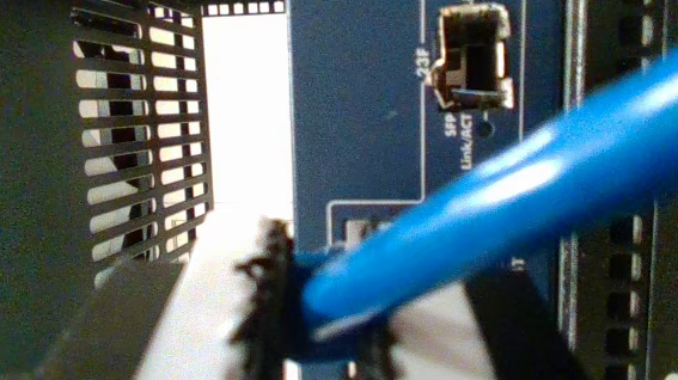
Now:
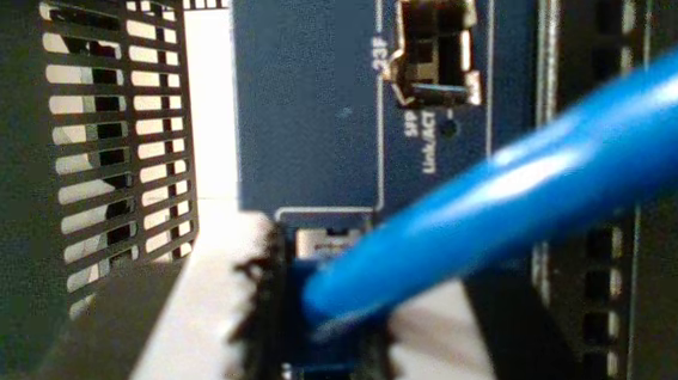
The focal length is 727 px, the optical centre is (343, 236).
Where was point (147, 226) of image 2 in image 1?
[168, 227]
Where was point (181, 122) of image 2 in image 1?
[198, 126]
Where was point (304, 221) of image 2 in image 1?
[352, 213]
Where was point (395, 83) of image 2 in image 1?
[436, 88]
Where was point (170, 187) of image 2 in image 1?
[187, 189]
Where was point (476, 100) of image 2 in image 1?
[509, 104]
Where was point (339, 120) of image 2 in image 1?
[385, 121]
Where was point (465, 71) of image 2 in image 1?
[500, 78]
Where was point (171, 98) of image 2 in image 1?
[189, 103]
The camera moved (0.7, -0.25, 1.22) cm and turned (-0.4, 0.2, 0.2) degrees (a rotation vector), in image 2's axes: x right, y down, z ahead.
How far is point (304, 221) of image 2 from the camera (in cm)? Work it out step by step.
In image 1: (352, 213)
Lens distortion: small
Without the rotation = (352, 213) rotated by (0.4, -0.2, -0.2) degrees = (349, 208)
Parallax in x = 349 - 304 = 45 px
Pixels from centre = 349 - 343 = 6 px
Depth = (focal length × move right - pixels from centre × move ahead) / parallax = (727 × 0.7 - 6 × 1.22) / 45 = (508.9 - 7.32) / 45 = 501.58 / 45 = 11.1 cm
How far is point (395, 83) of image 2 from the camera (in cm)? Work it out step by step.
In image 1: (436, 88)
Lens distortion: small
Without the rotation = (436, 88) rotated by (0.4, -0.2, -0.2) degrees = (433, 82)
Parallax in x = 433 - 395 = 38 px
Pixels from centre = 433 - 343 = 90 px
Depth = (focal length × move right - pixels from centre × move ahead) / parallax = (727 × 0.7 - 90 × 1.22) / 38 = (508.9 - 109.8) / 38 = 399.1 / 38 = 10.5 cm
